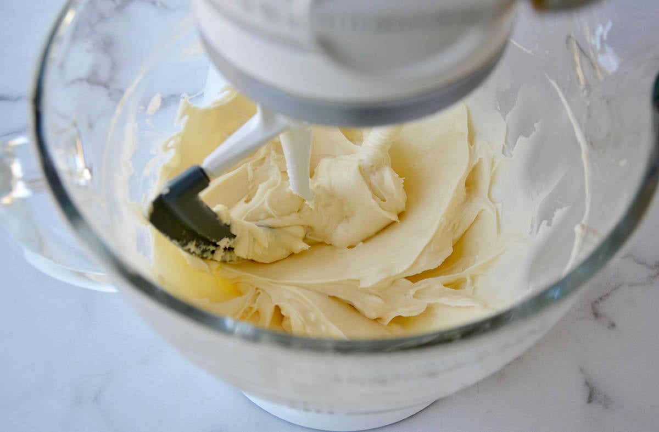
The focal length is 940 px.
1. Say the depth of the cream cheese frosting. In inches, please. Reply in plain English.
The distance from the camera to the cream cheese frosting is 15.3 inches.
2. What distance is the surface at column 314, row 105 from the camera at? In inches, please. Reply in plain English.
The surface at column 314, row 105 has a depth from the camera of 10.2 inches.
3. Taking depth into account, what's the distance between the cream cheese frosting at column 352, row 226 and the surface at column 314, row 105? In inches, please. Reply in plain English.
In the real scene, the cream cheese frosting at column 352, row 226 and the surface at column 314, row 105 are separated by 5.4 inches, point to point.
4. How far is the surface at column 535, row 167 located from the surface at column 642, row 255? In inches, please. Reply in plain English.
Straight-line distance, the surface at column 535, row 167 to the surface at column 642, row 255: 2.8 inches.
